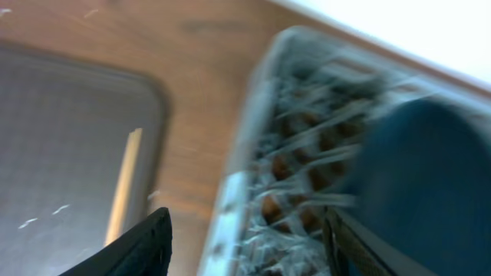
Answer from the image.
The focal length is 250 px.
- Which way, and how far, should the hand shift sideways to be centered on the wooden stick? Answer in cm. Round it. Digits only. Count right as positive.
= -14
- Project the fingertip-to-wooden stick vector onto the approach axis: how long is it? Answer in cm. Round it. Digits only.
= 16
